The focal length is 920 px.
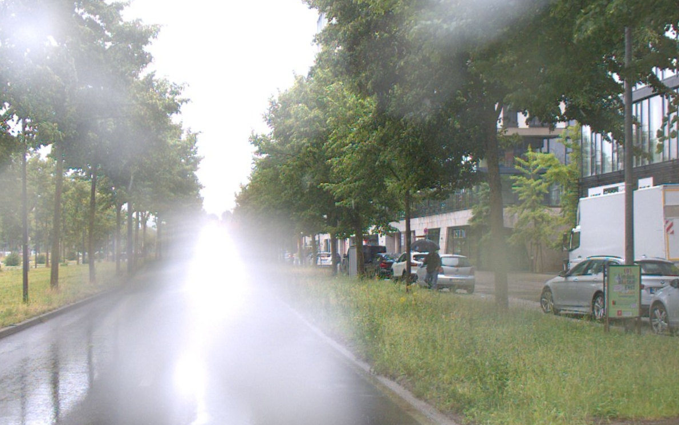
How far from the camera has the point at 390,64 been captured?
960 inches

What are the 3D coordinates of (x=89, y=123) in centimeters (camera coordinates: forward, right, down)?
(3258, -895, -305)

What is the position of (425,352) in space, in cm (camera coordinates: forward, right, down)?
(1243, 115, 180)

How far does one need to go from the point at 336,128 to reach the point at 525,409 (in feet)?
79.0

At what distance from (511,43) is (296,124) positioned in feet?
85.7

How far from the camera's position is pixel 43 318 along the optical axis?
20151mm

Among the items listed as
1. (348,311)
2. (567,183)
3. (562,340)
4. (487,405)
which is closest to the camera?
(487,405)

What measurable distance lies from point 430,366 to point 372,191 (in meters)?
26.8

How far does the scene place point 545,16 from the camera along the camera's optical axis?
40.2 feet

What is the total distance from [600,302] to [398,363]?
22.2 ft

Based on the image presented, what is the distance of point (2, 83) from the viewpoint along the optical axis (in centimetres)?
1914

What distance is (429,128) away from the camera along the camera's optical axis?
2122cm

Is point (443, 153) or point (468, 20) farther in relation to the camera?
point (443, 153)

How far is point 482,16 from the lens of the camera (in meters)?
11.8

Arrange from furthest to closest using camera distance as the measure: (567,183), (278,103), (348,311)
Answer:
(567,183) → (278,103) → (348,311)

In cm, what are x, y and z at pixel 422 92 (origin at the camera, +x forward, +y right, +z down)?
(2073, 183, -253)

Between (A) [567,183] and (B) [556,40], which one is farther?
(A) [567,183]

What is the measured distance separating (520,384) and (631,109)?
8.72 metres

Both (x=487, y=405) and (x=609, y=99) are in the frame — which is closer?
(x=487, y=405)

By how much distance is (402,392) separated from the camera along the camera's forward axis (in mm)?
10635

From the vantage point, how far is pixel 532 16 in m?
12.2

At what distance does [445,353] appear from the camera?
12.3m

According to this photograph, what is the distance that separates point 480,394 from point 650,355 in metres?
4.66
